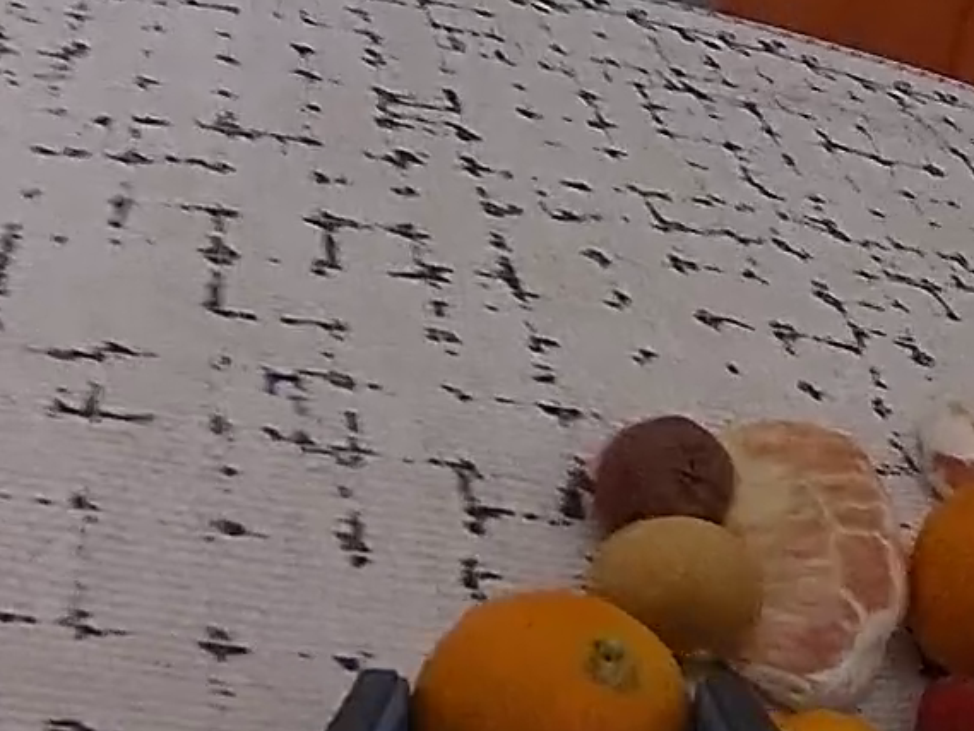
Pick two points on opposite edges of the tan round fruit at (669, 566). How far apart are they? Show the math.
Actual size ~ 2.7 cm
Opposite edges: (620, 531), (752, 627)
Size in pixels = sqrt((752 - 620)**2 + (627 - 531)**2) = 163 px
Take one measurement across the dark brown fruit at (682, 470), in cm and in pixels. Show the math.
Actual size ~ 2.6 cm
Opposite edges: (591, 479), (732, 466)
Size in pixels = sqrt((732 - 591)**2 + (479 - 466)**2) = 142 px
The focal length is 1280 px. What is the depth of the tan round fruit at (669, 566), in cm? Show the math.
Depth = focal length * actual size / size in pixels = 1280 * 2.7 / 163 = 21.2 cm
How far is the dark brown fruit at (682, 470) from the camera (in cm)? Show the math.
Depth = focal length * actual size / size in pixels = 1280 * 2.6 / 142 = 23.4 cm
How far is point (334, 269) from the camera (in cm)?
27.0
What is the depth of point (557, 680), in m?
0.14
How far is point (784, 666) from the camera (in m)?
0.21
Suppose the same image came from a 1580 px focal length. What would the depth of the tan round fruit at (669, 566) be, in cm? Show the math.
Depth = focal length * actual size / size in pixels = 1580 * 2.7 / 163 = 26.2 cm
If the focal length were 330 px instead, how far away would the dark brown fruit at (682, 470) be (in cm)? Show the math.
Depth = focal length * actual size / size in pixels = 330 * 2.6 / 142 = 6.0 cm
